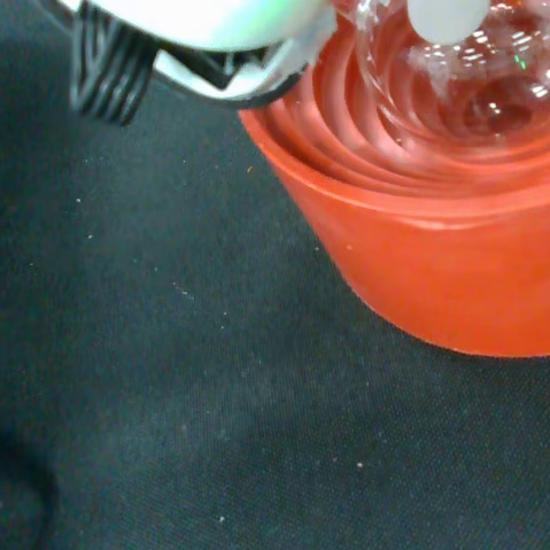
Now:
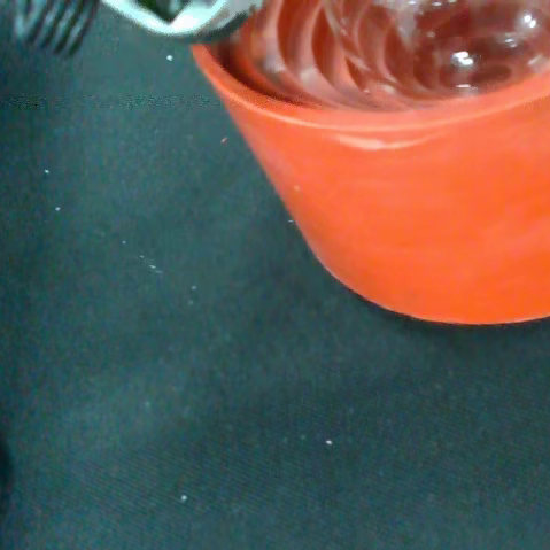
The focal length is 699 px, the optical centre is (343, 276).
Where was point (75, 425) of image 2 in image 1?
[114, 448]
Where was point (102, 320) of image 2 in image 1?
[137, 346]
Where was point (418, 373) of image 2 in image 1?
[445, 398]
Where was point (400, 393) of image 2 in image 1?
[428, 417]
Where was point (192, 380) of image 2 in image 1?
[226, 404]
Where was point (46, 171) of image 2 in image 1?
[78, 200]
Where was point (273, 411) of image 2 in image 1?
[306, 435]
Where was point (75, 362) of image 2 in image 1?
[112, 387]
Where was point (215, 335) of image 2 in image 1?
[247, 361]
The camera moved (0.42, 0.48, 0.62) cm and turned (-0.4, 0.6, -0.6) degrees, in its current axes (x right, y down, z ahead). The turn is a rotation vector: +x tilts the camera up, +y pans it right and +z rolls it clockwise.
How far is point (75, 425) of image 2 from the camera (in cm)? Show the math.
Match in image 1: (114, 448)
Lens distortion: small
With the camera's turn undone = (114, 448) rotated by (0.4, -0.6, 0.6) degrees = (104, 441)
Shift in x = 104 - 75 = 29 px
Pixels from centre = 104 - 343 = -239 px
Depth = (focal length * move right - pixels from centre * move ahead) / shift = (699 * 0.42 - (-239) * 0.62) / 29 = (293.58 - (-148.18)) / 29 = 441.76 / 29 = 15.2 cm
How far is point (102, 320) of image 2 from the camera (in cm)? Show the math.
Match in image 1: (137, 346)
Lens distortion: small
With the camera's turn undone = (137, 346) rotated by (0.4, -0.6, 0.6) degrees = (128, 339)
Shift in x = 128 - 102 = 26 px
Pixels from centre = 128 - 343 = -215 px
Depth = (focal length * move right - pixels from centre * move ahead) / shift = (699 * 0.42 - (-215) * 0.62) / 26 = (293.58 - (-133.3)) / 26 = 426.88 / 26 = 16.4 cm
